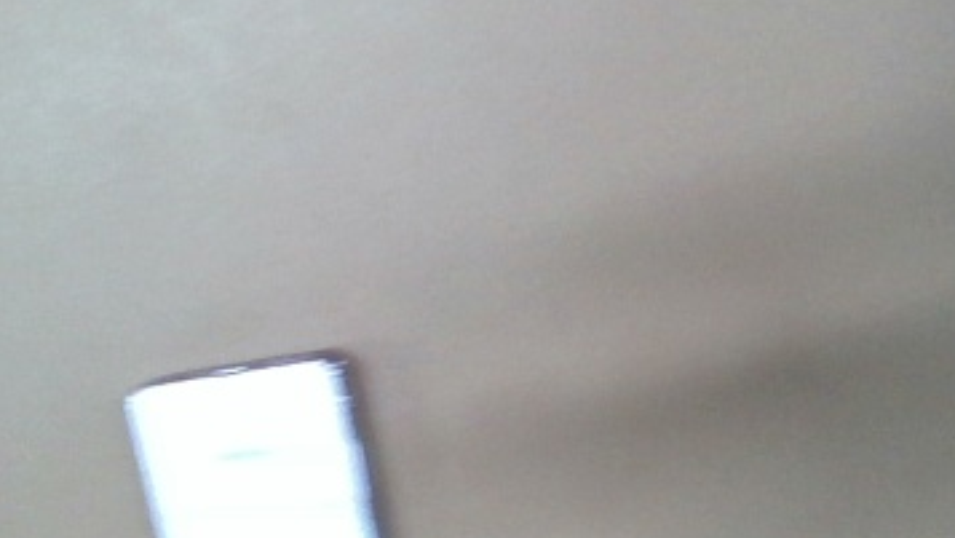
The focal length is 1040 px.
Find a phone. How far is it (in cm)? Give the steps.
Location: (258, 480)
Endpoints: (149, 507), (366, 464)
Apparent size = sqrt((366 - 149)**2 + (507 - 464)**2) = 221 px
Real size ~ 8.2 cm
Distance from the camera = focal length * real size / apparent size = 1040 * 8.2 / 221 = 38.6 cm
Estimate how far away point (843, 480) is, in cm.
36.9
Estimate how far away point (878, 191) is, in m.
0.35
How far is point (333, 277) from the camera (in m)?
0.36
